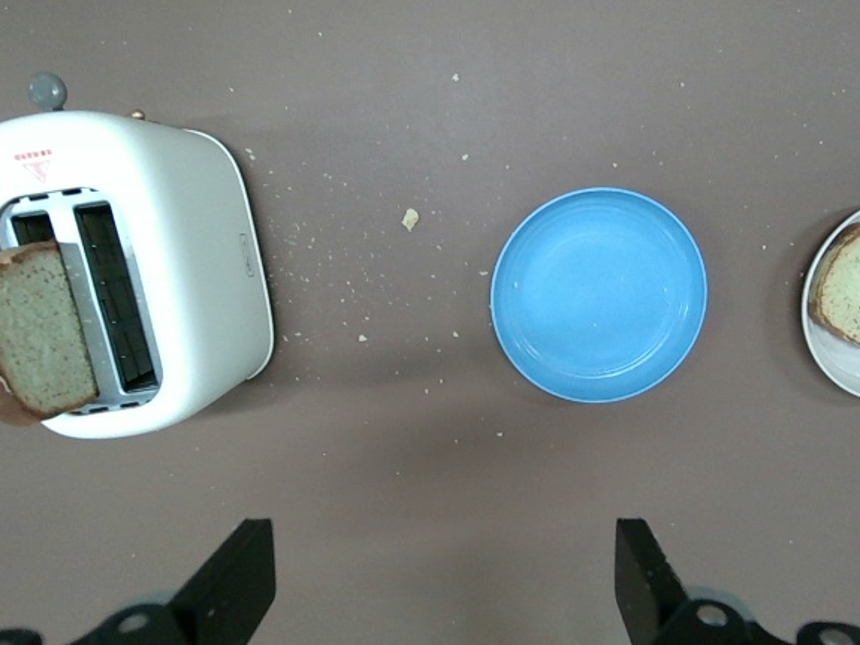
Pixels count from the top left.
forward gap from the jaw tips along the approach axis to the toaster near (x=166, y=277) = 22.8cm
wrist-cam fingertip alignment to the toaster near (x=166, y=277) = 20.2cm to the left / 6.5cm up
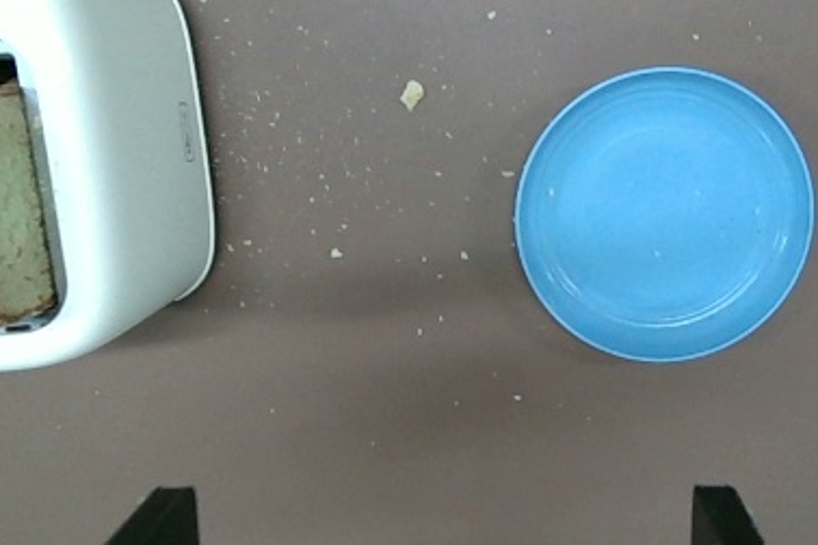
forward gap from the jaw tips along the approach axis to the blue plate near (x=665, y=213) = 41.4cm
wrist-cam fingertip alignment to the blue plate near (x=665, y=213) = 12.3cm to the right / 0.8cm up
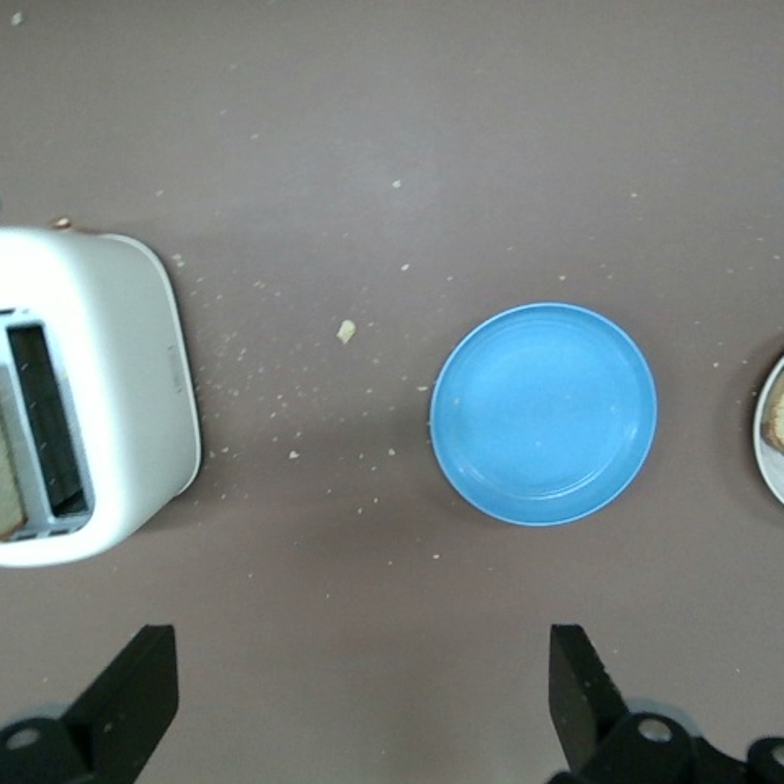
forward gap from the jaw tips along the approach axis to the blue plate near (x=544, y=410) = 41.0cm
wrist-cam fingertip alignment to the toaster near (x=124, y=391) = 17.8cm to the left / 4.5cm up
